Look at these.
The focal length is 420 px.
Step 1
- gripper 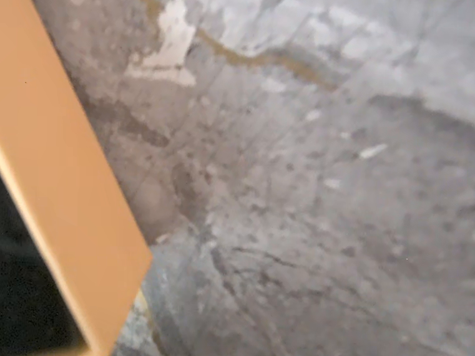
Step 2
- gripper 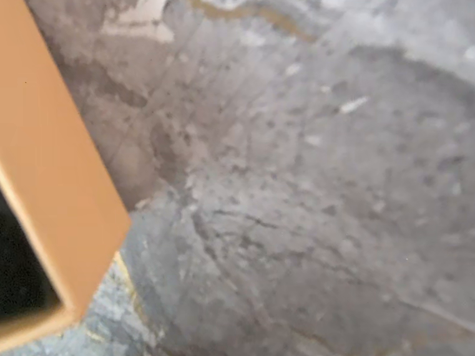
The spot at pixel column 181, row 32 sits 2.8 in from the camera.
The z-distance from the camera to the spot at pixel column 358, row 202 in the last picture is 3.1 in.
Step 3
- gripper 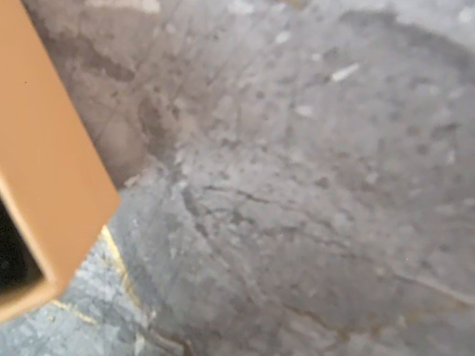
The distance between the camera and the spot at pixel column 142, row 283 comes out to 3.3 in.
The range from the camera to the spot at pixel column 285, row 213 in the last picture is 3.1 in.
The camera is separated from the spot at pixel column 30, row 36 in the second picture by 2.5 in.
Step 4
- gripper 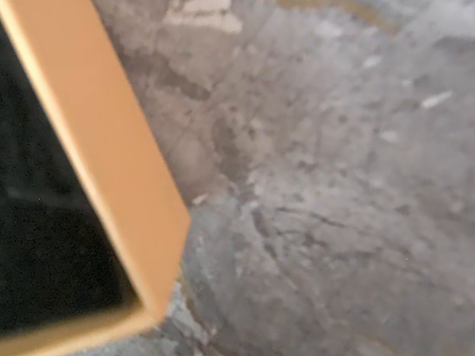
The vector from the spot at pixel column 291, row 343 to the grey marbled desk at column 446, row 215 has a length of 1.3 in.
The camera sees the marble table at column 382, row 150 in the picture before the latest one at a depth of 3.0 in.
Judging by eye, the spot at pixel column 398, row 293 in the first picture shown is 3.3 in from the camera.
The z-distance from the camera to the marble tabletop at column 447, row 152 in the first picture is 3.0 in.
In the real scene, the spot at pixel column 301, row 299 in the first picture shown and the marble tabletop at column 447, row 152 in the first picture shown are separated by 1.3 in, point to point.
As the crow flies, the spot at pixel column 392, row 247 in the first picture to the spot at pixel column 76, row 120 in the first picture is 2.3 in.
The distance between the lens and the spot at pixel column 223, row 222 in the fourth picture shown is 3.2 in.
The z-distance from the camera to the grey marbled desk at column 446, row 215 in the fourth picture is 3.1 in.
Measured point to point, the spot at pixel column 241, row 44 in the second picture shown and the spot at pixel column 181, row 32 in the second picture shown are 0.4 in apart.
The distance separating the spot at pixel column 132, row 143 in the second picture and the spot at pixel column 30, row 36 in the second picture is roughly 1.0 in.
